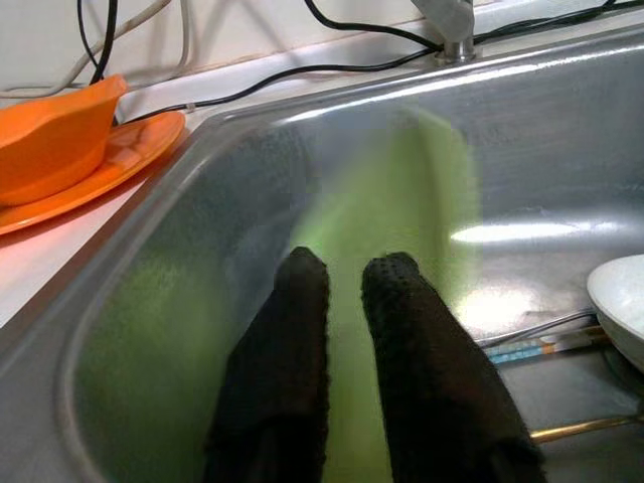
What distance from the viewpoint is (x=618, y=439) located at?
271 mm

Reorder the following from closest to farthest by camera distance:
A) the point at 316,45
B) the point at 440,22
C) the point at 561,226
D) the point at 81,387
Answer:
the point at 81,387, the point at 440,22, the point at 561,226, the point at 316,45

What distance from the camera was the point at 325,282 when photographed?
0.087 metres

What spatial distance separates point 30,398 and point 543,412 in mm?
320

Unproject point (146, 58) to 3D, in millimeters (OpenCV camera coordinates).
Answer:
(-210, -212, 475)

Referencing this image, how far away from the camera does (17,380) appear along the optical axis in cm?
15.4

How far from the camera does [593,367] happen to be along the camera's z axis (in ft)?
1.021

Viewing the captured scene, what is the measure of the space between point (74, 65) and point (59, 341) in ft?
1.380

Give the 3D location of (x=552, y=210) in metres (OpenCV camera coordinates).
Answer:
(0.237, -0.026, 0.408)

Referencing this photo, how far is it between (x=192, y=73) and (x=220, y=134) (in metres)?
0.160

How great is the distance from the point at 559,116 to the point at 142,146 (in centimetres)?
38.9

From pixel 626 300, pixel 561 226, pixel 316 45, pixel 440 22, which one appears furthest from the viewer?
pixel 316 45

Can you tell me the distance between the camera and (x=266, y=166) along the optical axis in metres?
0.376

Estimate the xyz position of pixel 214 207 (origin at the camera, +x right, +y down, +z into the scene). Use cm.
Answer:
(-8.8, -2.3, 32.7)

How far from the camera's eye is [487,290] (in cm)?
37.9

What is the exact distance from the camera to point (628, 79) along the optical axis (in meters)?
0.339

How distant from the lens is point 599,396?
0.967 feet

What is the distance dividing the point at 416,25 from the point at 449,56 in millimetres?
70

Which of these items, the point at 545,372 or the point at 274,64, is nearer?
the point at 545,372

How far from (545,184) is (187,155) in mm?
346

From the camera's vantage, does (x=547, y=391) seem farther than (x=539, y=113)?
No

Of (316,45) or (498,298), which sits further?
(316,45)

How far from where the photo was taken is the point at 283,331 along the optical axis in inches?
2.67
